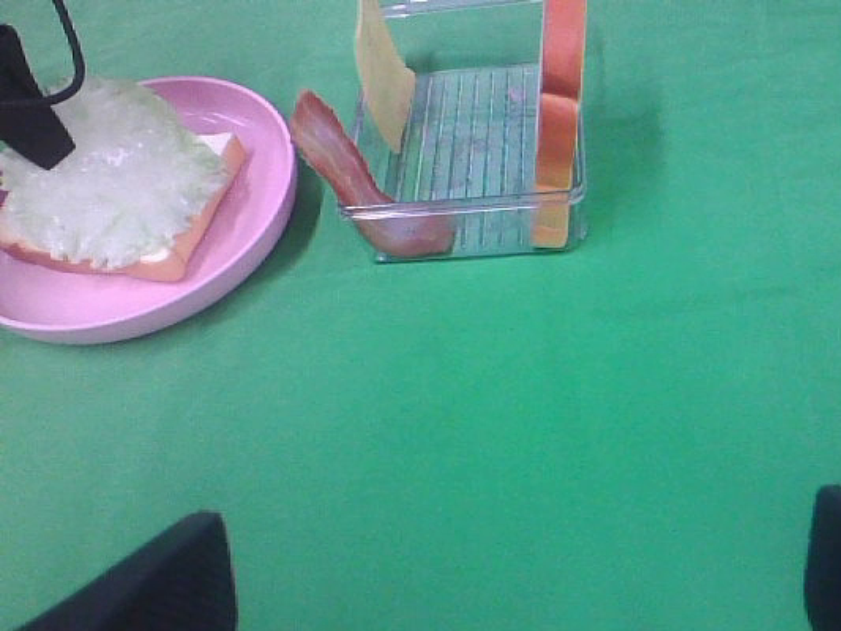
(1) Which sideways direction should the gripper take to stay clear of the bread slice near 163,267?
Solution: right
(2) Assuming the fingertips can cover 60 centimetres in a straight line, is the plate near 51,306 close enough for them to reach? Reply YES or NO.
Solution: YES
